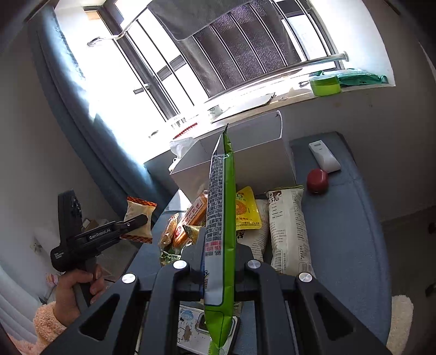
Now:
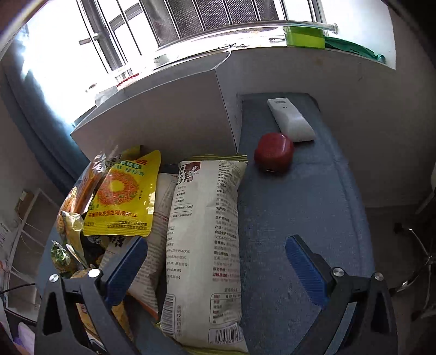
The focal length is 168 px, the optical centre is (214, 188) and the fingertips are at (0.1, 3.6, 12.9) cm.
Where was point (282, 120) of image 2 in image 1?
[319, 159]
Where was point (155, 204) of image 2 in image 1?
[259, 214]
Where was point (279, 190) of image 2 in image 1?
[322, 202]
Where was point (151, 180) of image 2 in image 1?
[251, 203]
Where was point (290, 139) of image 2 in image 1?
[325, 171]
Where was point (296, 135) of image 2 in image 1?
[329, 168]
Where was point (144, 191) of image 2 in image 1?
[249, 208]
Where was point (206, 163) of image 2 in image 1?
[284, 191]
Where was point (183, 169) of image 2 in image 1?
[272, 195]
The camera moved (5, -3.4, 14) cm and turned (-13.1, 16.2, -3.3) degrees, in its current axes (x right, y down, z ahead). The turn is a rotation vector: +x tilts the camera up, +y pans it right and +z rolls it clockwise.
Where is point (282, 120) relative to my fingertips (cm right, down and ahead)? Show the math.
Same point in image 1: (319, 159)
Lens distortion: too large to triangulate
Depth by eye: about 22.3 cm
Right of the camera: about 10.1 cm
Down from the camera: about -10.3 cm
From the fingertips = (right, down, depth) - fingertips = (10.1, -10.3, 22.3) - (0.1, 3.6, 12.9) = (10.0, -13.9, 9.4) cm
Is that point where the fingertips would close? no
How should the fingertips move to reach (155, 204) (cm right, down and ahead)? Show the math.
Same point in image 1: (259, 214)
Lens distortion: too large to triangulate
Depth by eye: about 15.4 cm
Right of the camera: about -5.7 cm
Down from the camera: about 1.5 cm
From the fingertips = (right, down, depth) - fingertips = (-5.7, 1.5, 15.4) - (0.1, 3.6, 12.9) = (-5.8, -2.1, 2.5) cm
Is that point where the fingertips would close? no
